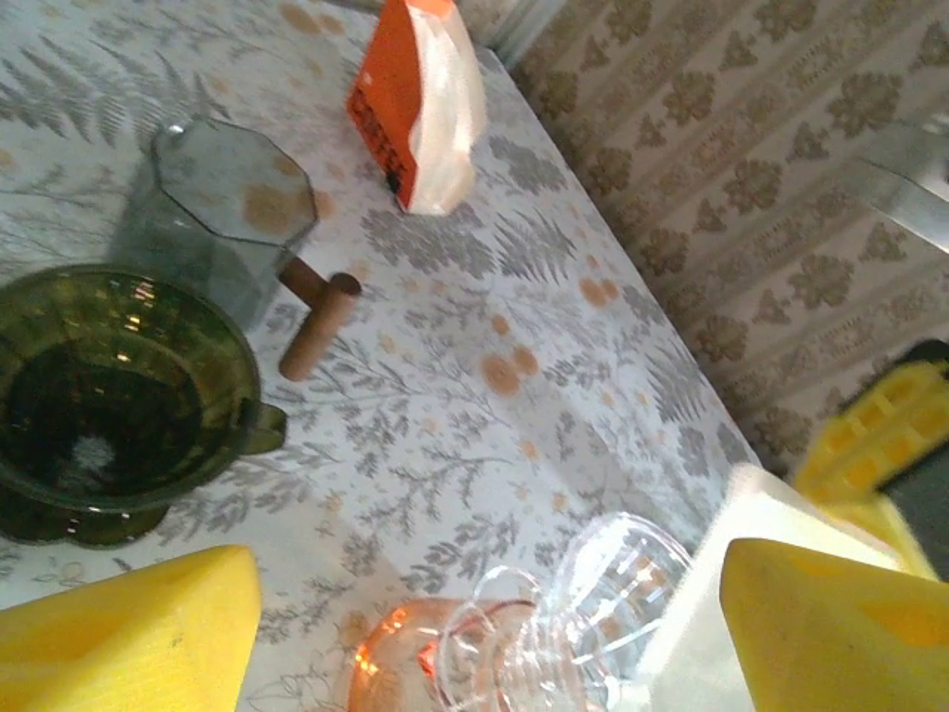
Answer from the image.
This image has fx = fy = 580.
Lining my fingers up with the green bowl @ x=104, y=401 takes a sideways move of 17.9 centimeters to the left.
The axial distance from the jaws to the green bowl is 16.4 centimeters.
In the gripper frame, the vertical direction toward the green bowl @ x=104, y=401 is down.
